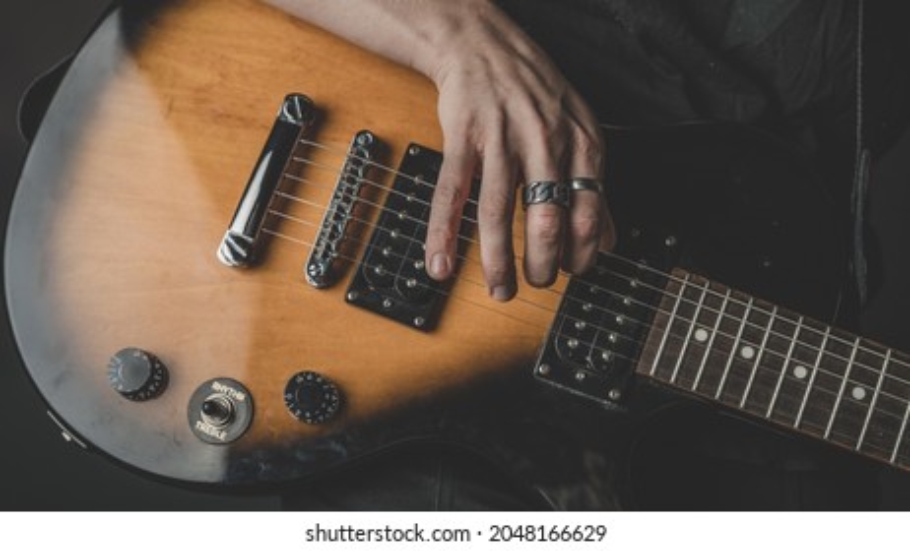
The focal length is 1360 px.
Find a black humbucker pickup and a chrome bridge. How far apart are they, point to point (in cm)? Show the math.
Black humbucker pickup: at (402, 248), depth ≈ 72.3 cm
Chrome bridge: at (264, 183), depth ≈ 71.9 cm
Offset across the image ≈ 8.0 cm
Depth offset = 72.3 − 71.9 = 0.4 cm
Distance = √(offset across the image² + depth offset²) = √(8.0² + 0.4²) = 8.0 cm
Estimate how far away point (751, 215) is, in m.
0.742
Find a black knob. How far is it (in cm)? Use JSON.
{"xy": [136, 374], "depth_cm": 69.8}
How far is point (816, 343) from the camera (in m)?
0.719
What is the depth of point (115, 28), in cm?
74.7
